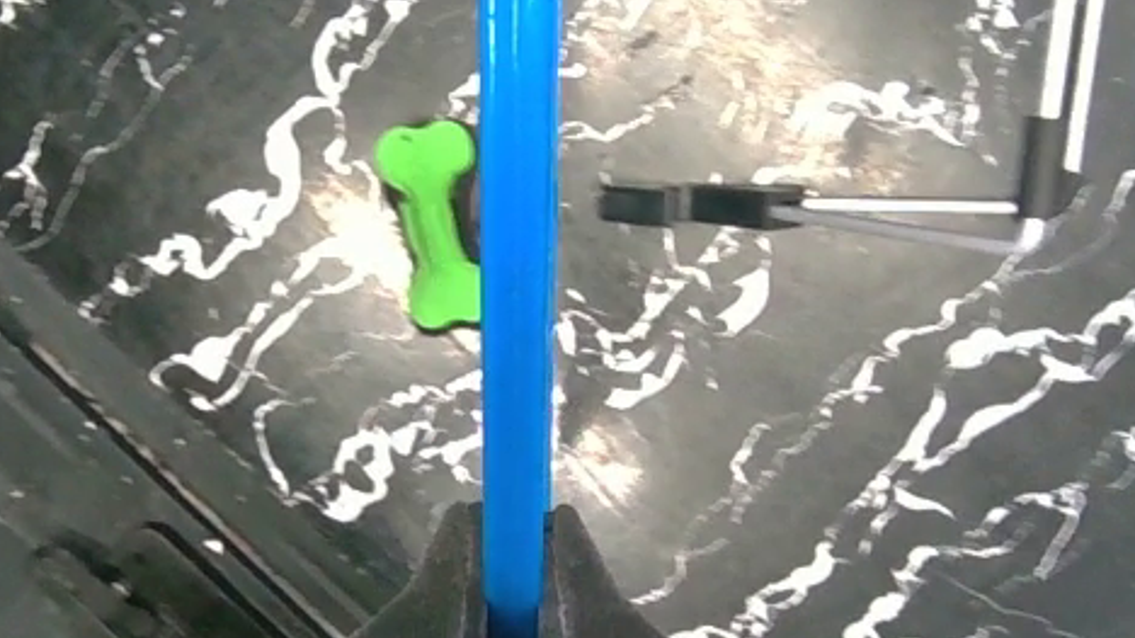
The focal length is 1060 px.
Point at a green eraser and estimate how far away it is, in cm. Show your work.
Pixel: (425, 154)
Endpoints: (421, 126), (454, 327)
Span in the image = √((454 − 421)² + (327 − 126)²) = 204 px
Physical span ≈ 7.3 cm
Distance = focal length × physical span / span in the image = 1060 × 7.3 / 204 = 37.9 cm
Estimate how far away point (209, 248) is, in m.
0.414
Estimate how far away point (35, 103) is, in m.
0.405
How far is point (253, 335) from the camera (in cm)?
42.1
